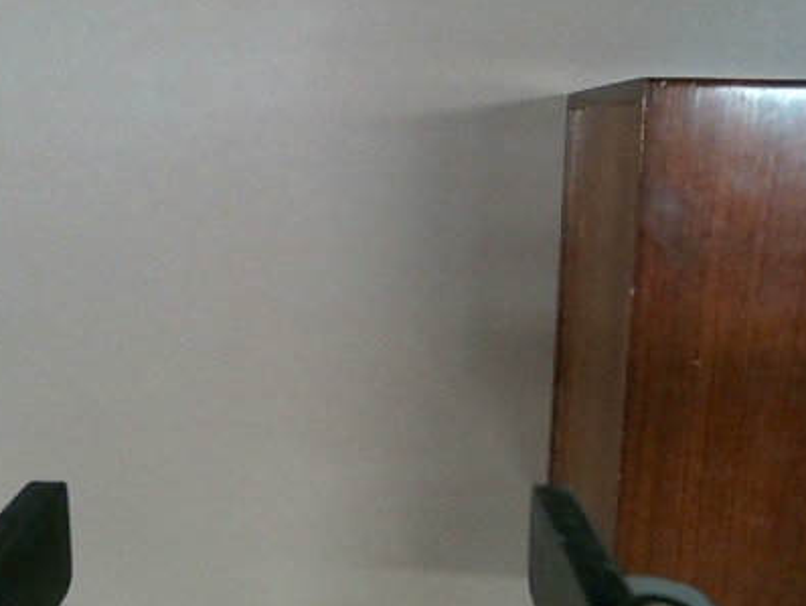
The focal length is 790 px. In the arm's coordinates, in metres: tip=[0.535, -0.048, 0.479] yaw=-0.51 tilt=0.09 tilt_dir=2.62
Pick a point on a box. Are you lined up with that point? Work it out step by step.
Box: pixel (796, 343)
Where the gripper would land: (390, 253)
Gap right in the image ≈ 0.226 m
Gap up in the image ≈ -0.026 m
Image right, in the arm's axes = (cos(yaw), sin(yaw)) = (cos(-0.51), sin(-0.51)) = (0.873, -0.488)
Image up, in the arm's axes = (-sin(yaw), cos(yaw)) = (0.488, 0.873)
Move = gap right * image right + gap up * image up = 0.226 * (0.873, -0.488) + (-0.026) * (0.488, 0.873) = (0.185, -0.133) m
Goal = tip + move = (0.535, -0.048) + (0.185, -0.133) = (0.720, -0.181) m
Distance to move = sqrt(0.185^2 + (-0.133)^2) = 0.228 m
Lined up (within 0.02 m)? 0.228 >= 0.02, so no
